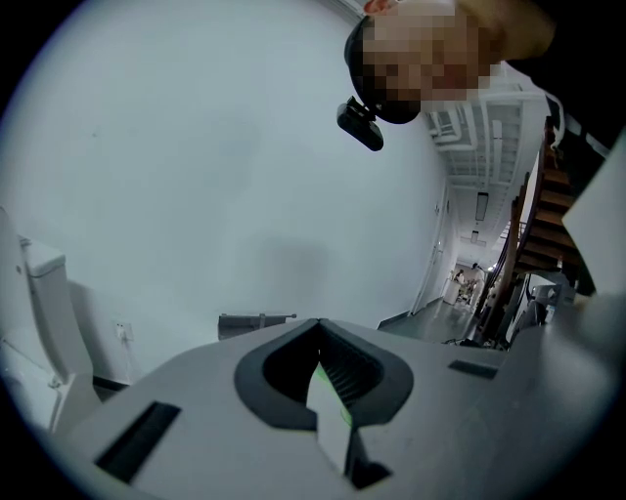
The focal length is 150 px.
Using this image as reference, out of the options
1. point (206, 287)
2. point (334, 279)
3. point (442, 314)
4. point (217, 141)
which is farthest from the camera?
point (442, 314)

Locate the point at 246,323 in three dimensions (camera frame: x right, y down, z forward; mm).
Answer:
(-272, 301, 524)

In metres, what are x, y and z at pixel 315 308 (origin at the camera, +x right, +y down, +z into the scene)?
(0.003, 0.302, 0.719)

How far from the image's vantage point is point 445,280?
3.44 m

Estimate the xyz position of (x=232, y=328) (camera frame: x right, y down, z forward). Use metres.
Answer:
(-0.313, 0.303, 0.476)

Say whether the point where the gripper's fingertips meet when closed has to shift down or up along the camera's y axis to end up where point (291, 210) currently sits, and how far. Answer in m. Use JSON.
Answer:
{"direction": "up", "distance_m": 0.199}

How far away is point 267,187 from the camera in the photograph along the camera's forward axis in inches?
18.54

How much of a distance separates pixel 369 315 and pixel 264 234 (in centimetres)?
100.9

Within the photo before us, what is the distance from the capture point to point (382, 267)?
1007mm

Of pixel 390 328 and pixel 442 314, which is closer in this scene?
pixel 390 328

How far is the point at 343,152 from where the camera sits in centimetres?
61.0

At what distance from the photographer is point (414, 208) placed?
1.14 metres

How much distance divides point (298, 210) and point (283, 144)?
254 millimetres

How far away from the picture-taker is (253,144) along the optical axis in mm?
405

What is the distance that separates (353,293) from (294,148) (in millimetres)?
817

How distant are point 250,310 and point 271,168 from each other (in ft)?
1.76

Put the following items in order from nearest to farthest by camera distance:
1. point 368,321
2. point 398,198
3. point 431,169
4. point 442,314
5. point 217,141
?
point 217,141
point 398,198
point 368,321
point 431,169
point 442,314

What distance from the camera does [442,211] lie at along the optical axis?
5.753ft

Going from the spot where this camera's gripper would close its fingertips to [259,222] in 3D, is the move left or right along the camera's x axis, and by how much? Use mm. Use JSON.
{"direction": "left", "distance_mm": 197}

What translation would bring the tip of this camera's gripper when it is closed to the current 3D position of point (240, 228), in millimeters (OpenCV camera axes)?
(-253, -123, 341)

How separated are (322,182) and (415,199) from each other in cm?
103.1

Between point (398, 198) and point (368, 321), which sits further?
point (368, 321)

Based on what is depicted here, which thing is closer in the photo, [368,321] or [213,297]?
[213,297]

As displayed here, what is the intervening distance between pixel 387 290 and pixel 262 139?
130.2 cm

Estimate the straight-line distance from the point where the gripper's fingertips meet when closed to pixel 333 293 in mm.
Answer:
685

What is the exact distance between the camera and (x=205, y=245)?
40.1cm

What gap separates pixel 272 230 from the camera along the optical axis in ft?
1.69
